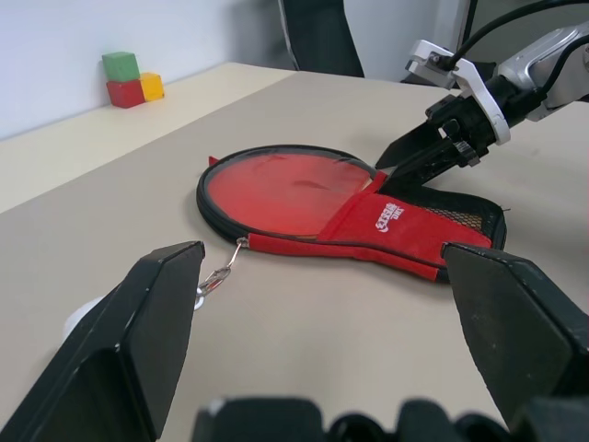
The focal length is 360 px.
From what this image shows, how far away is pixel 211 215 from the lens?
33.3cm

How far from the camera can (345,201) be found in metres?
0.350

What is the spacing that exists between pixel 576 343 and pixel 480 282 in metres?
0.027

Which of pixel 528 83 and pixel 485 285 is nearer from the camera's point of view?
pixel 485 285

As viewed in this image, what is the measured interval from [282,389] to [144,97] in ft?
2.185

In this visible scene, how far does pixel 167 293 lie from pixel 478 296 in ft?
0.231

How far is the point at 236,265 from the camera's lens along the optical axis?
29.6 cm

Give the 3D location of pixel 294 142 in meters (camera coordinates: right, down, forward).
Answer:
(0.000, -0.112, 0.506)

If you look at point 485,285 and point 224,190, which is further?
point 224,190

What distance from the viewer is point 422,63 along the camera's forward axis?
307mm

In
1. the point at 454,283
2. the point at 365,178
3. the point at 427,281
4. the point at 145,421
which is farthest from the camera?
the point at 365,178

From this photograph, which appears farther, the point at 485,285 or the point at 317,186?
the point at 317,186

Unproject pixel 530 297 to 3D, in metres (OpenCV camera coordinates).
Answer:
(0.044, 0.014, 0.067)

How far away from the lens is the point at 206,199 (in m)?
0.346

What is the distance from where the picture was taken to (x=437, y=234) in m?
0.292

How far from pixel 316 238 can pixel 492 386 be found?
0.755 ft

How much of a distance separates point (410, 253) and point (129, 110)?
1.959ft

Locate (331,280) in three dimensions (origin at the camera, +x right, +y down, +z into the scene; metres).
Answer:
(0.029, 0.045, 0.283)

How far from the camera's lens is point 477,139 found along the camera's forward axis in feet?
1.034

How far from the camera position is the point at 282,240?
0.978 ft

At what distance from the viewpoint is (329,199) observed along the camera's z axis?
1.168 ft

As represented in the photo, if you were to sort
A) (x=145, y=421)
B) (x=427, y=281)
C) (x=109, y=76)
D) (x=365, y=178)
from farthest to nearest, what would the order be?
(x=109, y=76)
(x=365, y=178)
(x=427, y=281)
(x=145, y=421)

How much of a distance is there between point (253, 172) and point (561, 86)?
29.3cm
